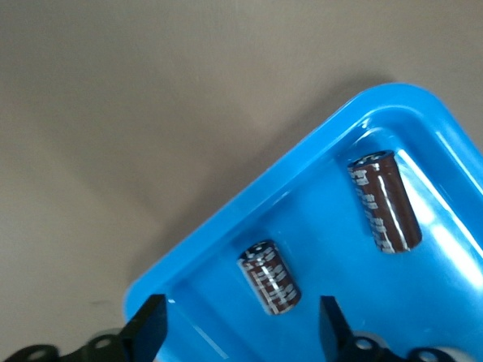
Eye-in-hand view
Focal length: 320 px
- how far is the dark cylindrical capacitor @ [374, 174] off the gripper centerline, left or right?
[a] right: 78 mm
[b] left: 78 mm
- a
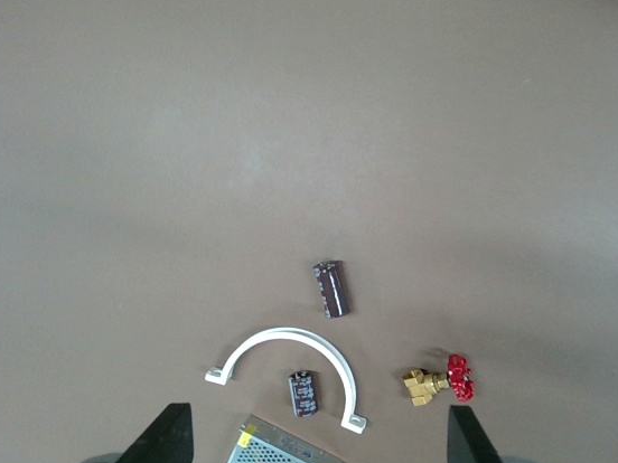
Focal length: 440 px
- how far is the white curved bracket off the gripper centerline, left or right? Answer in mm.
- right: 15 mm
